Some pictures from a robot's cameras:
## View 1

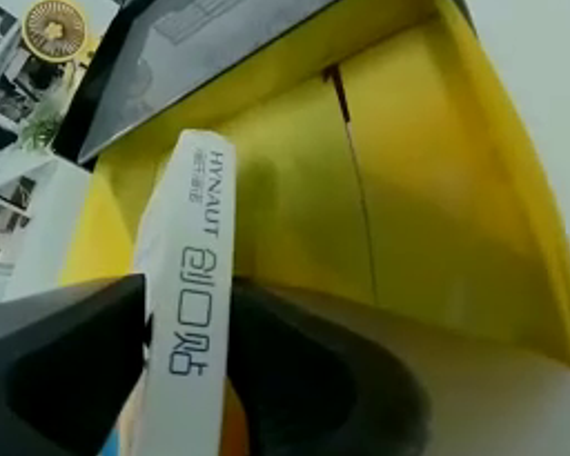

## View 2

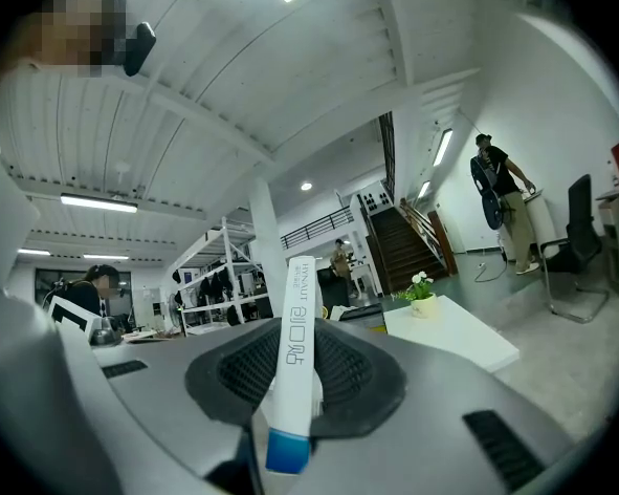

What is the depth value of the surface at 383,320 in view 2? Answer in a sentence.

Along the camera's viewing axis, the surface at 383,320 in view 2 is 559 millimetres out.

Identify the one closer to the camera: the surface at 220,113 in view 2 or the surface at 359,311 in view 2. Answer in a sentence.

Comparing the surface at 220,113 in view 2 with the surface at 359,311 in view 2, the nearer to the camera is the surface at 359,311 in view 2.

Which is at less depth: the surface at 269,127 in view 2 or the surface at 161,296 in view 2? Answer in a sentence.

Of the surface at 269,127 in view 2 and the surface at 161,296 in view 2, nearest the camera position is the surface at 269,127 in view 2.

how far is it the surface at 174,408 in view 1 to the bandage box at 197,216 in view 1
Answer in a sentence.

The segment joining the surface at 174,408 in view 1 and the bandage box at 197,216 in view 1 has a length of 54 millimetres.

